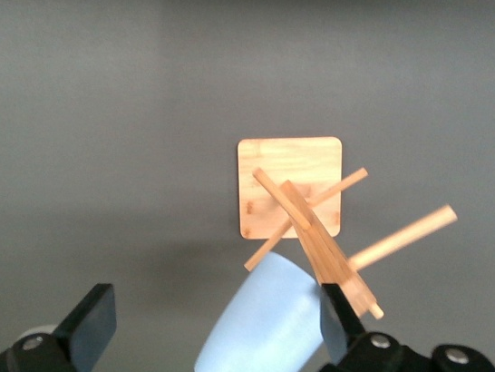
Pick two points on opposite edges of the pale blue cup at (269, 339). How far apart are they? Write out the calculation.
Physical size ~ 7.0 cm
Edges: (226, 309), (304, 363)
Size in the image = sqrt((304 - 226)**2 + (363 - 309)**2) = 95 px
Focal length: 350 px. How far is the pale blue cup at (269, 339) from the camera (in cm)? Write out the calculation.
Distance = focal length * physical size / size in the image = 350 * 7.0 / 95 = 25.8 cm
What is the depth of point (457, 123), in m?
0.553
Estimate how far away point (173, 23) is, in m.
0.532
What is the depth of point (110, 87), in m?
0.545
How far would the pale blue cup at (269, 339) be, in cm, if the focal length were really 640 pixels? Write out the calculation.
Distance = focal length * physical size / size in the image = 640 * 7.0 / 95 = 47.2 cm
